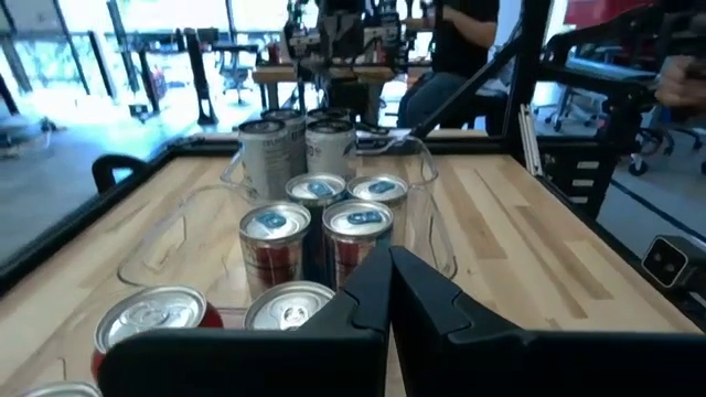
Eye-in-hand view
camera to the surface at (680,306) distance pls
Use m.
Answer:
About 0.4m.
Tell me the distance from the camera to the surface at (453,279). Use m.
Answer:
About 0.4m.
is the surface at (7,171) behind the surface at (202,32) depth-wise
Answer yes or no.
Answer:
No.
The surface at (531,85) or the surface at (100,120), farther from camera?
Answer:
The surface at (100,120).
